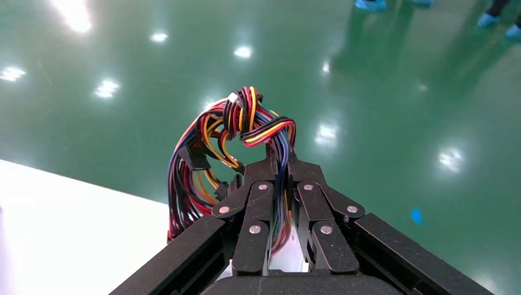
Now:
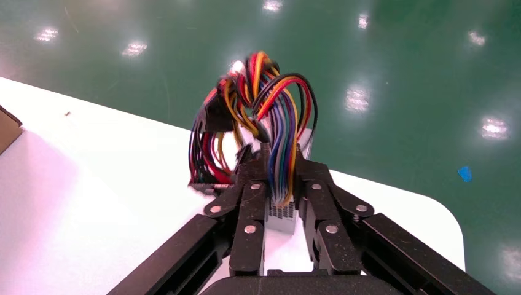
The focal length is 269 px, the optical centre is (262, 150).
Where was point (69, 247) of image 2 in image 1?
out of view
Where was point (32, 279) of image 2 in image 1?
out of view
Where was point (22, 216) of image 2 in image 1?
out of view
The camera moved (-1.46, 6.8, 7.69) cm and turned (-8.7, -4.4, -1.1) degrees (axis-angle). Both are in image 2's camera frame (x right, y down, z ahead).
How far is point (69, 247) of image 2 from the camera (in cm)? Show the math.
Same point in image 1: out of view, so can't triangulate
Estimated depth ≈ 34.3 cm
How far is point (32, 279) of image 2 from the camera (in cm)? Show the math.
Same point in image 1: out of view, so can't triangulate
Estimated depth ≈ 32.4 cm
